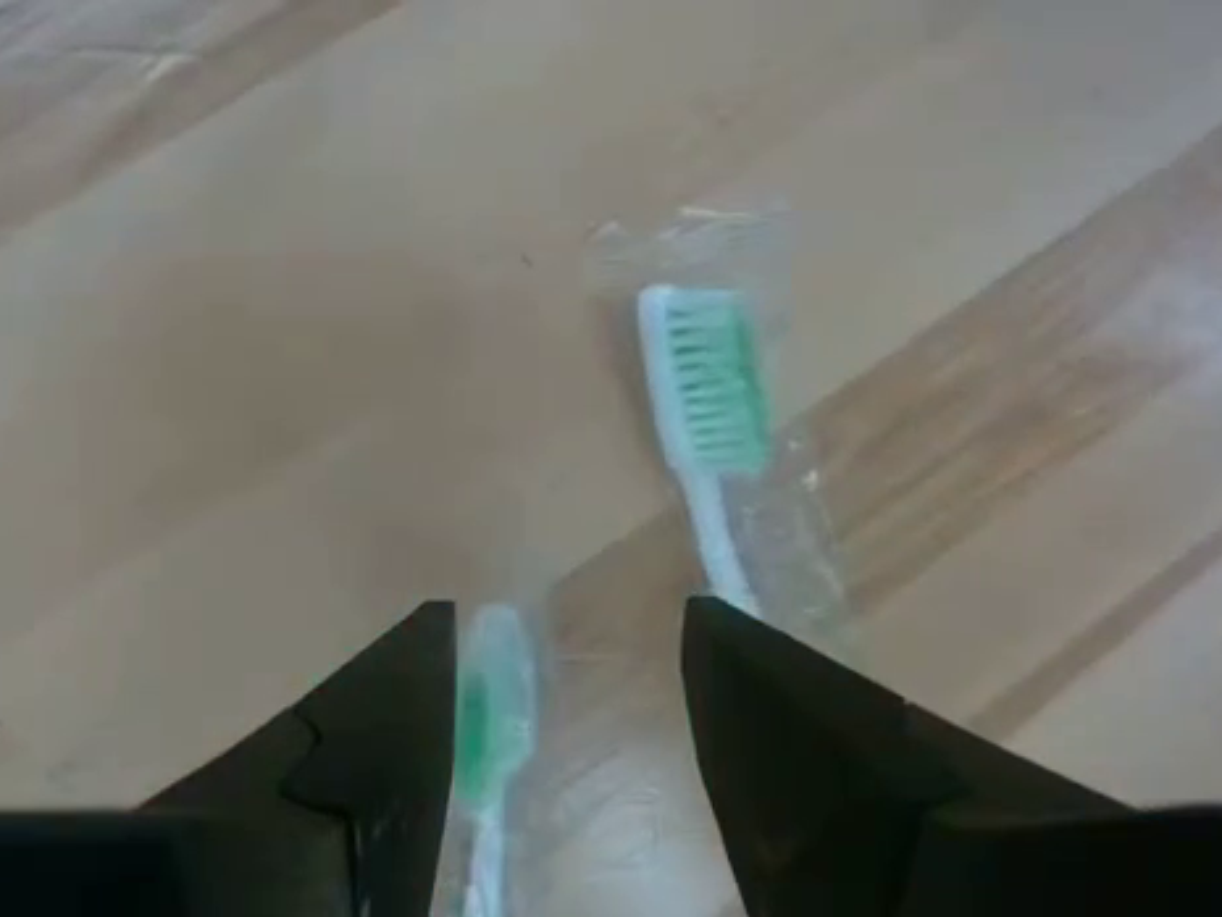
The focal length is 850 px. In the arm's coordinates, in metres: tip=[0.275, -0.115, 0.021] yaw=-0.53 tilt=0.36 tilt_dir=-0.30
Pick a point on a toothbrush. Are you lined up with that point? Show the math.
Toothbrush: at (692, 319)
Where the gripper would land: (500, 552)
Error right in the picture ≈ 0.032 m
Error up in the picture ≈ 0.037 m
Picture right, in the arm's axes = (cos(yaw), sin(yaw)) = (cos(-0.53), sin(-0.53)) = (0.863, -0.506)
Picture up, in the arm's axes = (-sin(yaw), cos(yaw)) = (0.506, 0.863)
Move = error right × picture right + error up × picture up = 0.032 × (0.863, -0.506) + 0.037 × (0.506, 0.863) = (0.046, 0.016) m
New position = tip + move = (0.275, -0.115) + (0.046, 0.016) = (0.321, -0.099) m
Length of the move = √(0.046² + 0.016²) = 0.049 m
Lined up (within 0.02 m)? 0.049 ≥ 0.02, so no
